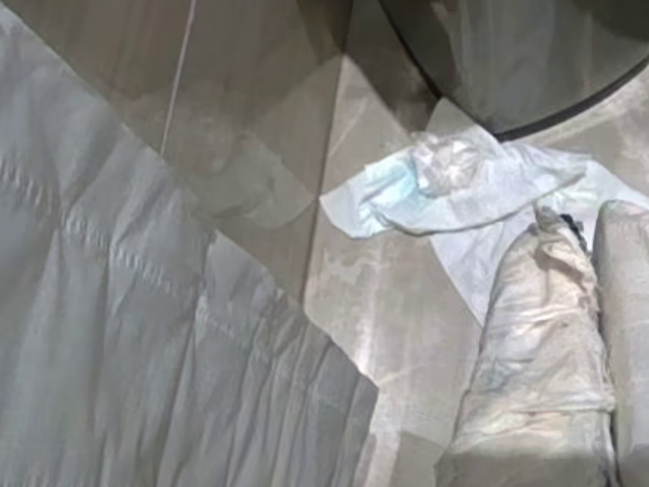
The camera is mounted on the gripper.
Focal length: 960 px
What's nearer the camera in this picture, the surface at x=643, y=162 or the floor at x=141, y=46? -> the floor at x=141, y=46
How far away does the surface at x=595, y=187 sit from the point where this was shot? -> 71.7 cm
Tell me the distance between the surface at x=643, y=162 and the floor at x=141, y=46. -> 42.6 cm
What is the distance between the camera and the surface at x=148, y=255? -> 23.7 cm
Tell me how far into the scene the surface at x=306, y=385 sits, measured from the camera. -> 38.9 cm
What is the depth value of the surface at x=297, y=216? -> 71.4 cm
